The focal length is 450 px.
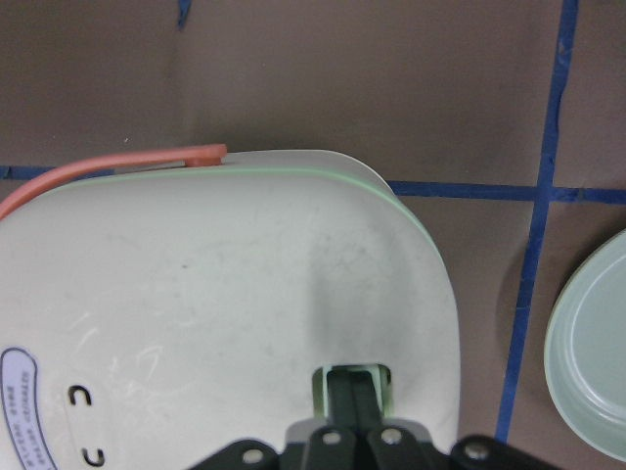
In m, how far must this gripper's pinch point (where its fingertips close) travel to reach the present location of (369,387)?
0.019

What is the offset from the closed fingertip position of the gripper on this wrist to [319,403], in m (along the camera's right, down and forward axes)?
(-0.011, 0.002, 0.004)

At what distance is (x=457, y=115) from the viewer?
0.981ft

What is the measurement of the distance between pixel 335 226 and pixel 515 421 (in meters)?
0.292

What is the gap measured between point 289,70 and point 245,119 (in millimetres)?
44

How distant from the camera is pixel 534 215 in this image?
0.313m

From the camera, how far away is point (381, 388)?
163 mm

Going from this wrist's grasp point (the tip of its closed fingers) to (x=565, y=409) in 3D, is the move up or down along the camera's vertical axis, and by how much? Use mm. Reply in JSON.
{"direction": "down", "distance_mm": 68}

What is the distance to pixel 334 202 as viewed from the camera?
0.156 metres

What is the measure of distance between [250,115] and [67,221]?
170 millimetres

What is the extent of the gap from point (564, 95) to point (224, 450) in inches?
11.57

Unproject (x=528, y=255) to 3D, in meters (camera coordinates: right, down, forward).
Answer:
(0.149, 0.016, 0.320)

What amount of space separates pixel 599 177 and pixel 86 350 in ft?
1.039

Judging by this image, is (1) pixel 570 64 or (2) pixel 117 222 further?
(1) pixel 570 64

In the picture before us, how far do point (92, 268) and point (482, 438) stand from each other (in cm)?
13.7

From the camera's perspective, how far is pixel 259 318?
16.1cm

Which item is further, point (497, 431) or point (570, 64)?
point (497, 431)

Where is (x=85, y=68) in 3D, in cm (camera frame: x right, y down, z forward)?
(-15.9, -11.2, 30.7)

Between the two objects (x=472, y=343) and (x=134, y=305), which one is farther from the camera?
(x=472, y=343)

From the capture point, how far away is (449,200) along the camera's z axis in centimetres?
31.4

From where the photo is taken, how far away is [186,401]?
167 millimetres

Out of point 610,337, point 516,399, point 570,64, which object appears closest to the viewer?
point 570,64

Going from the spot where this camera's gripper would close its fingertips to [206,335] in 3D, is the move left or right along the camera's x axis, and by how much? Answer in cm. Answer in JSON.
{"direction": "left", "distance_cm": 5.1}

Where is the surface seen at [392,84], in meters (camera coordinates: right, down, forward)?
(0.048, -0.097, 0.297)

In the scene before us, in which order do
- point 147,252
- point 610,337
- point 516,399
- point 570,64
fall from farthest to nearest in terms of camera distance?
point 516,399 → point 610,337 → point 570,64 → point 147,252

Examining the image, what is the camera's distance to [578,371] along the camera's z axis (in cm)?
32.8

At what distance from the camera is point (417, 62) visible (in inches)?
11.51
